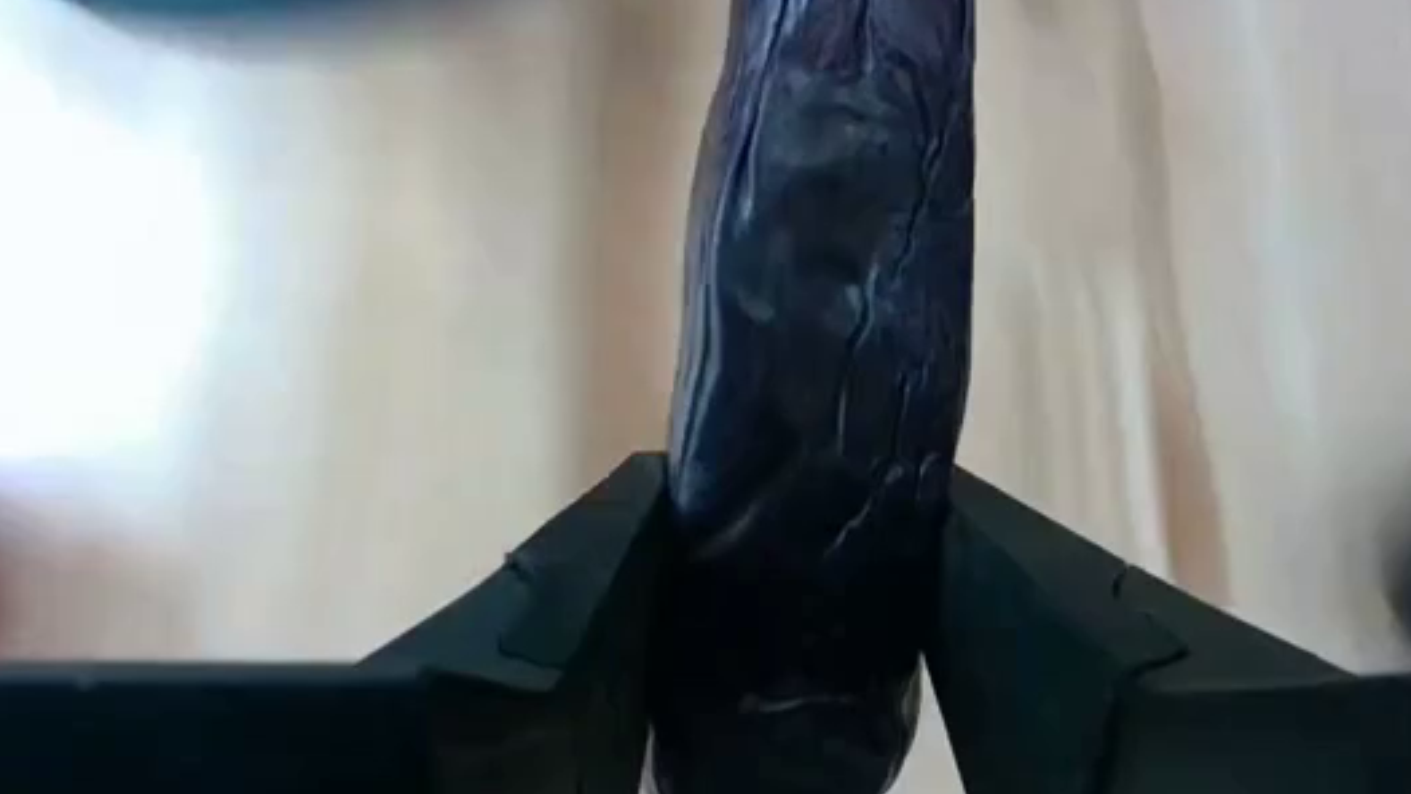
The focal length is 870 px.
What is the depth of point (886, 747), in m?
0.093
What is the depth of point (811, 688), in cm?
9.1
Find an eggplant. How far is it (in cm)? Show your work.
Pixel: (827, 328)
Edges: (685, 325), (965, 350)
Apparent size = √((965 − 685)² + (350 − 325)²) = 281 px
Physical size ≈ 2.9 cm
Distance = focal length × physical size / apparent size = 870 × 2.9 / 281 = 9.0 cm
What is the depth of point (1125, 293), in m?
0.260
